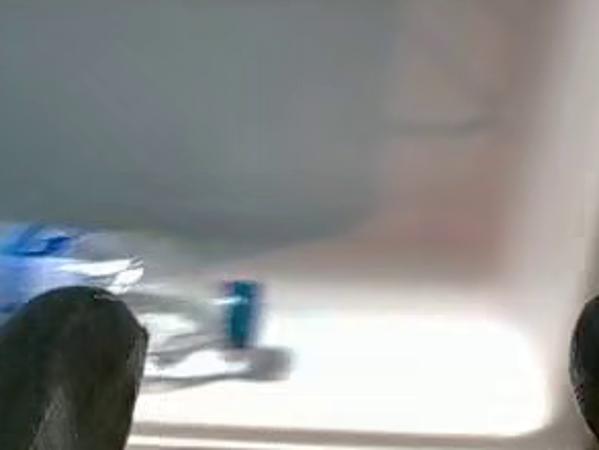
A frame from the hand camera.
camera range to point 297,352:
37.1 centimeters
point 297,352 to point 19,318 dist:
29.2 centimeters
more remote of point 23,311 and point 434,403:
point 434,403
distance camera to point 185,397:
33.6 centimeters
